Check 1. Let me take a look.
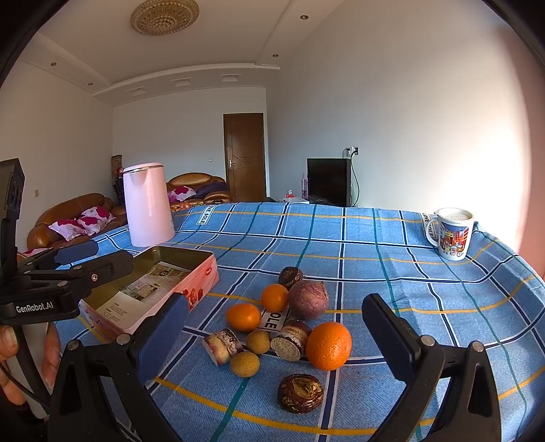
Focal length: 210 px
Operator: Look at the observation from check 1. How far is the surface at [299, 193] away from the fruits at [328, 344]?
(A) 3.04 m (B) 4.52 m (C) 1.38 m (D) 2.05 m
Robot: A
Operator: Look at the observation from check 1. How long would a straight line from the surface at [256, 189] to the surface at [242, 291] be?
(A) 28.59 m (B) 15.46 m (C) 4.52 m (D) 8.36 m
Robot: C
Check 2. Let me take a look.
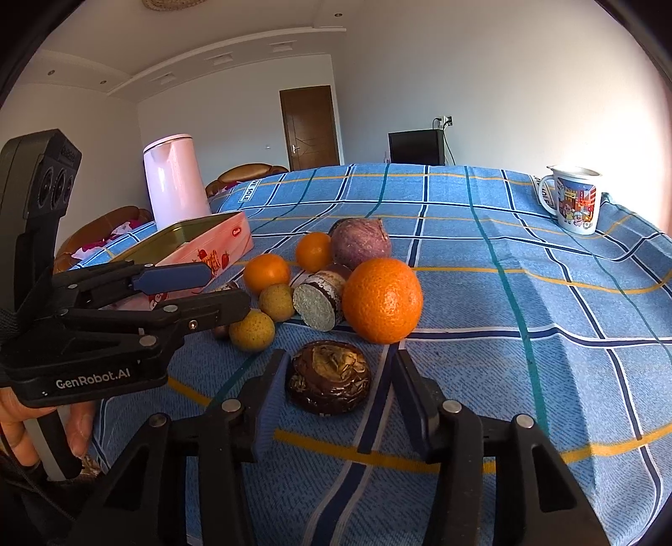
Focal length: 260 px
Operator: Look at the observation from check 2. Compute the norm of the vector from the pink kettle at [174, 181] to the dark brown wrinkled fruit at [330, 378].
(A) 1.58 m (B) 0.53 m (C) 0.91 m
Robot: B
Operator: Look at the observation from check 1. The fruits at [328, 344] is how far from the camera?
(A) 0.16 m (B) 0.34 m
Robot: A
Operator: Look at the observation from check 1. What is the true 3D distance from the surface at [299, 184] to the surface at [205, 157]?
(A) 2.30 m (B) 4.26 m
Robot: A
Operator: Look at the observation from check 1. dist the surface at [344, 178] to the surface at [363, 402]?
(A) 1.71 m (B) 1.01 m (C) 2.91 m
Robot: A
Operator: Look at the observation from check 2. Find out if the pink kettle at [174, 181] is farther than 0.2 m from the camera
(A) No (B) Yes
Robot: B
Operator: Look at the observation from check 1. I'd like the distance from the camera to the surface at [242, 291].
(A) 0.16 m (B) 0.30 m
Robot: B
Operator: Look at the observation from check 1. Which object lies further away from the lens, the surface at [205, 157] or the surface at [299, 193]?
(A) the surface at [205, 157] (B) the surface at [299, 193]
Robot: A
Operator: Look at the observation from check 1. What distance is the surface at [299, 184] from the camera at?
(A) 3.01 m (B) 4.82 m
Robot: A
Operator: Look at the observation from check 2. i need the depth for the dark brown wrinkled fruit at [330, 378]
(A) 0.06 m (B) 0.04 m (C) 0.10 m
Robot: C
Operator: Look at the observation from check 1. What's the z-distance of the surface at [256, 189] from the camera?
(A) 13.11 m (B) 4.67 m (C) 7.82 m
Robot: B
